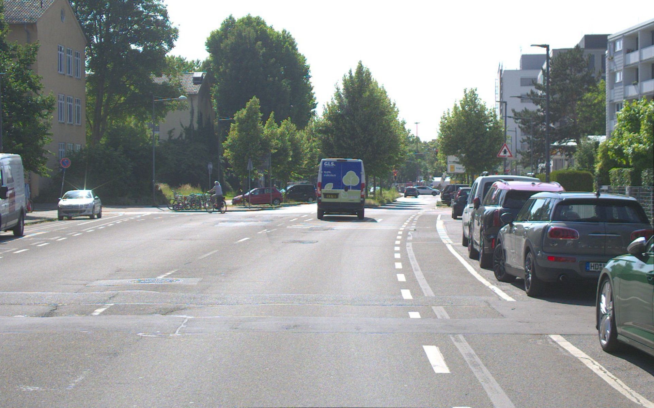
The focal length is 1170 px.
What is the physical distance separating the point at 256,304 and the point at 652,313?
19.2 feet

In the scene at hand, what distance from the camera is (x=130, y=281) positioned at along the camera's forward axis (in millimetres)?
17231

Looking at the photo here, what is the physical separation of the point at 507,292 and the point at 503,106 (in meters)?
64.9

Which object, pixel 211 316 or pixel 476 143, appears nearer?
pixel 211 316

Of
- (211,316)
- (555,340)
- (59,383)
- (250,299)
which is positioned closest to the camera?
(59,383)

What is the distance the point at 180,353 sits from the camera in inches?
399

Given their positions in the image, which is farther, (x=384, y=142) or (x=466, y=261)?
(x=384, y=142)

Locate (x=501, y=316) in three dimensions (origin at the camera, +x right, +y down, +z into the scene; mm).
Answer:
(1980, 1296, 13056)

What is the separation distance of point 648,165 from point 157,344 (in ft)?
83.1

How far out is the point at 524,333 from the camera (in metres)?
11.8

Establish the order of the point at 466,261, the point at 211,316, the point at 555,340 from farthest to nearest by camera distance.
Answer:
1. the point at 466,261
2. the point at 211,316
3. the point at 555,340

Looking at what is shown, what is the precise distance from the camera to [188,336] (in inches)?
440

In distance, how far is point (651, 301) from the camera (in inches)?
370

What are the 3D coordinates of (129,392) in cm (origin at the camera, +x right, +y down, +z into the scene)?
(-138, 136, 825)

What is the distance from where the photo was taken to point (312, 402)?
7969 mm

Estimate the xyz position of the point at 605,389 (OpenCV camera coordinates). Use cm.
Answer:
(208, 139, 865)

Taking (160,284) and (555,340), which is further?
(160,284)

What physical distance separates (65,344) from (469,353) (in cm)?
364

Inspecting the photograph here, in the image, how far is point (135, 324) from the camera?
12.1 m

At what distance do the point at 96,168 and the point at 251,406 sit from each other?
73630mm

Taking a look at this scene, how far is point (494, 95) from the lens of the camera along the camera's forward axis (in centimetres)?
7976

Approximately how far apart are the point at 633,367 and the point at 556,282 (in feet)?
20.0

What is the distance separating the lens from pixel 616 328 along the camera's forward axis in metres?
10.6
